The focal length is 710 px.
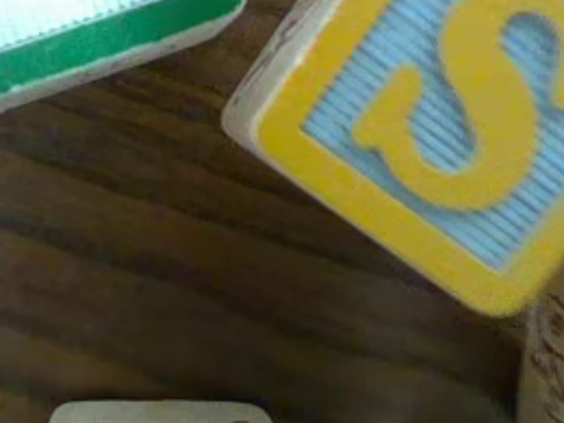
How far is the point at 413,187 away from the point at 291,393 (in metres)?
0.045

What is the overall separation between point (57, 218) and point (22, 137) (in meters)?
0.011

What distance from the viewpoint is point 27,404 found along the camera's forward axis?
3.61 inches

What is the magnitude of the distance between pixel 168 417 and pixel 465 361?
42 mm

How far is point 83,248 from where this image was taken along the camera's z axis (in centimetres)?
9.0

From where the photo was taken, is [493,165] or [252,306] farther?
[252,306]

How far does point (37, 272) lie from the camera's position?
0.089m

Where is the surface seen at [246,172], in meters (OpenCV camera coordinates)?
(-0.005, -0.005, 0.092)

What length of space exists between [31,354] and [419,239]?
0.055 m

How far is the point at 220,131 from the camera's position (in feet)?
0.296

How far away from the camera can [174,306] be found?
0.093 m

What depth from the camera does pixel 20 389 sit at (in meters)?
0.091

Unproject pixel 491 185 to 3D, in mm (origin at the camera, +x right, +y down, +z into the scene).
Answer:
(17, -2, 65)

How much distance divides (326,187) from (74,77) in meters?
0.024

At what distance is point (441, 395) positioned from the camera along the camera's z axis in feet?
0.334

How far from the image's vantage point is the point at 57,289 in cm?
9.0

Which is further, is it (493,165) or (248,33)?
(248,33)

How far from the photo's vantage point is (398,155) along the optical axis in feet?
0.208

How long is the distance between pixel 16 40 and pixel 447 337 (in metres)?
0.070

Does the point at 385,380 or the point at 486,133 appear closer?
the point at 486,133

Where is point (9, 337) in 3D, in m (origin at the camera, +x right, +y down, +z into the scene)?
(-0.037, 0.017, 0.090)
